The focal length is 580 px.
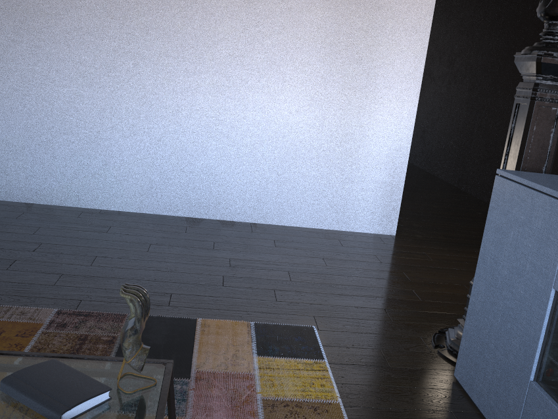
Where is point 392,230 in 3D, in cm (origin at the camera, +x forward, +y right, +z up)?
(436, 85, -16)

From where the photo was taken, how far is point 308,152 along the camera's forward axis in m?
4.17

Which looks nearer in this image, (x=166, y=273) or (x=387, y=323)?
(x=387, y=323)

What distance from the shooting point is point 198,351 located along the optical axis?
88.2 inches

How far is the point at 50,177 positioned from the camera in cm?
404

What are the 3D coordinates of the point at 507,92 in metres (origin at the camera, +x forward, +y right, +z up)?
(5.96, 2.34, 1.20)

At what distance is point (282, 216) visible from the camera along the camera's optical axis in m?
4.26

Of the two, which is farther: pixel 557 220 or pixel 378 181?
pixel 378 181

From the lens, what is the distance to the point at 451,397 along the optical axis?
2132mm

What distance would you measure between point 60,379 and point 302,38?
3.24 metres

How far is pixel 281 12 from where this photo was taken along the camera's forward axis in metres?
3.92

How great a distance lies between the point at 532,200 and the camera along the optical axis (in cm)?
184

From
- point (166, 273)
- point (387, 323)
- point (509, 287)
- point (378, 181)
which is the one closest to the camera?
point (509, 287)

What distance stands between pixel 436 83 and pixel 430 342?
605cm

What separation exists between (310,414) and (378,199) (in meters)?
2.58

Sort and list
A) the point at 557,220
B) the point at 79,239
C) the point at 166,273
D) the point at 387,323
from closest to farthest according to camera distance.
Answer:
the point at 557,220, the point at 387,323, the point at 166,273, the point at 79,239

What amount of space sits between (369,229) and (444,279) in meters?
0.97

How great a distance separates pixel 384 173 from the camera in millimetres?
4255

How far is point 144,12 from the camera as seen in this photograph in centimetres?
385

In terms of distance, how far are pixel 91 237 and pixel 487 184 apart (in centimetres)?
434

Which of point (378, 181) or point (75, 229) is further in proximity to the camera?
point (378, 181)

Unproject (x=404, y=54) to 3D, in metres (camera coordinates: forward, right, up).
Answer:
(4.06, 0.87, 1.08)

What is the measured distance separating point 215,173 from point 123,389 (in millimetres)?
2997
